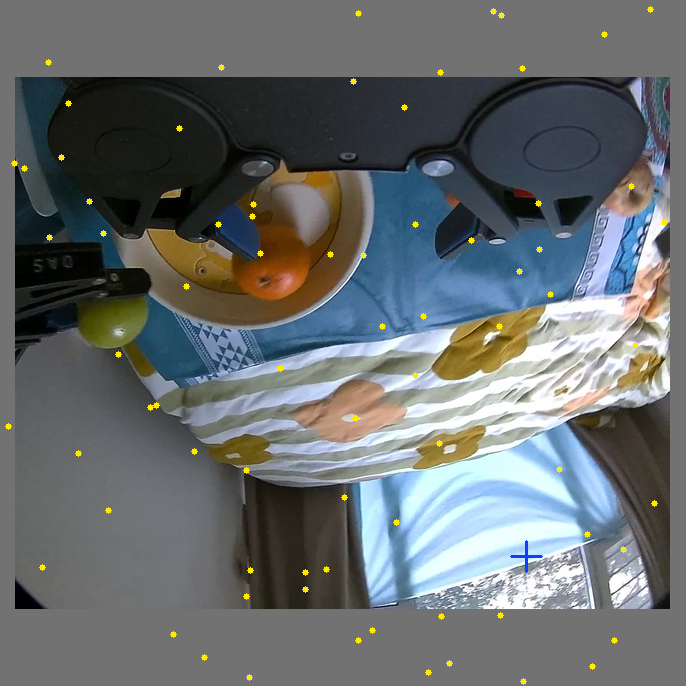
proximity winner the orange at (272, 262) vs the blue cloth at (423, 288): The orange
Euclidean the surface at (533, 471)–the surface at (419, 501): 59 cm
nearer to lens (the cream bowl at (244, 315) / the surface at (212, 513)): The cream bowl at (244, 315)
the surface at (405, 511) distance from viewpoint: 124 cm
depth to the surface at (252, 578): 90 cm
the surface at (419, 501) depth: 125 cm
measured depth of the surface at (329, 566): 96 cm
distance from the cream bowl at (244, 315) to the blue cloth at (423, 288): 17 cm
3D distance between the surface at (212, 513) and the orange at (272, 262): 116 cm
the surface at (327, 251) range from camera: 24 cm
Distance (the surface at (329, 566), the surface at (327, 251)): 127 cm
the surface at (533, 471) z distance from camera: 119 cm
